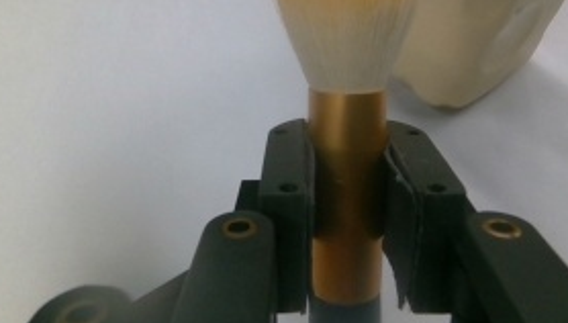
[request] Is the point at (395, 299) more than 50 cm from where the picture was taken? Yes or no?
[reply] no
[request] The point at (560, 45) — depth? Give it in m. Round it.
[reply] 0.25 m
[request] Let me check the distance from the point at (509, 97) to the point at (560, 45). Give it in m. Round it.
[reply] 0.06 m
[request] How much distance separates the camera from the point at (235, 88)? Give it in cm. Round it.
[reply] 25 cm
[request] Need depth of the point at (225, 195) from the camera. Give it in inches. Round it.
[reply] 9 in
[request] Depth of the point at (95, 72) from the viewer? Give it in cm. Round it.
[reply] 27 cm
